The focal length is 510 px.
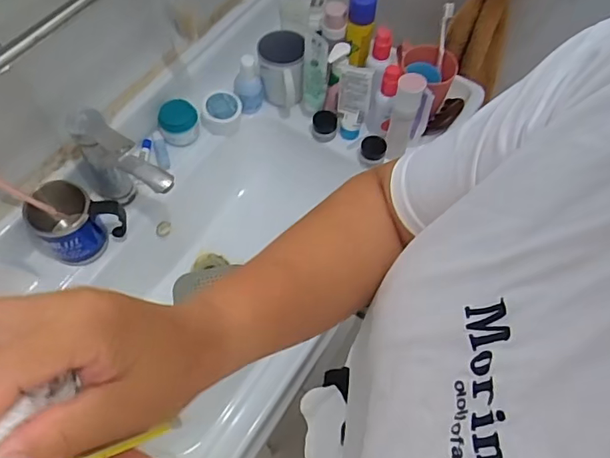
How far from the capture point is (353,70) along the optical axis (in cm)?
75.8

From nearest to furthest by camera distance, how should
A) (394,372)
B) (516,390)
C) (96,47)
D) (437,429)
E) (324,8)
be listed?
1. (516,390)
2. (437,429)
3. (394,372)
4. (96,47)
5. (324,8)

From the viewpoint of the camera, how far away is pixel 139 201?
0.82 metres

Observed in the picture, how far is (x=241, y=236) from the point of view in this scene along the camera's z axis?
0.91 meters

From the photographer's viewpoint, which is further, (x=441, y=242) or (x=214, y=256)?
(x=214, y=256)

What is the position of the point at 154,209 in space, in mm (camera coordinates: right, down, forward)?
(-248, -31, 835)

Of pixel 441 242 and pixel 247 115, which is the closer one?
pixel 441 242

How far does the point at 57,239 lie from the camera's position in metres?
0.68

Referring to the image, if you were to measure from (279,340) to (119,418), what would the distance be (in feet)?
0.37

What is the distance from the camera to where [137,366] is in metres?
0.23

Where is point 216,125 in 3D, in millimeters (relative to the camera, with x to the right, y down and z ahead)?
(-154, -179, 883)

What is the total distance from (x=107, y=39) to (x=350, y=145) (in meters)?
0.41

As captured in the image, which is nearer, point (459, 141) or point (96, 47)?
point (459, 141)

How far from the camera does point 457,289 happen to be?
277 millimetres

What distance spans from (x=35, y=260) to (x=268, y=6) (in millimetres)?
590

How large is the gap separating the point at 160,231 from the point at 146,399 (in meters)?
0.63

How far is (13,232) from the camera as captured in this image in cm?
72.1

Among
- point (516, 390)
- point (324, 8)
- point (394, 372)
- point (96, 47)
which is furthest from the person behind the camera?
point (324, 8)

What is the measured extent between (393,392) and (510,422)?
0.290ft

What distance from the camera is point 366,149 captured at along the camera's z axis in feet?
2.75

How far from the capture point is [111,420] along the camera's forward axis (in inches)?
8.77

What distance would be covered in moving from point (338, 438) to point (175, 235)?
0.49 meters

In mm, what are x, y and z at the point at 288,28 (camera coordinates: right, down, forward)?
(-28, -338, 855)
